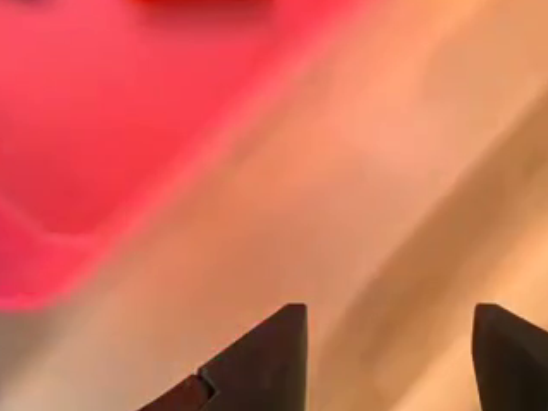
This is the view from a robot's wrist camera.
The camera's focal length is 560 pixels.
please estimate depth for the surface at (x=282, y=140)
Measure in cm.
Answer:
20.3 cm
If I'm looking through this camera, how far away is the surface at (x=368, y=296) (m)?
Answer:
0.206 m
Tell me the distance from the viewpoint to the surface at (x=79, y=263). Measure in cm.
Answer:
19.2 cm
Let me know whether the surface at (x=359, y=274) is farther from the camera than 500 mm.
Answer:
No
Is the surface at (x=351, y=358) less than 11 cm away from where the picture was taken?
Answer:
No
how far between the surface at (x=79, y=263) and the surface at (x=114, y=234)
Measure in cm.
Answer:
1.4 cm
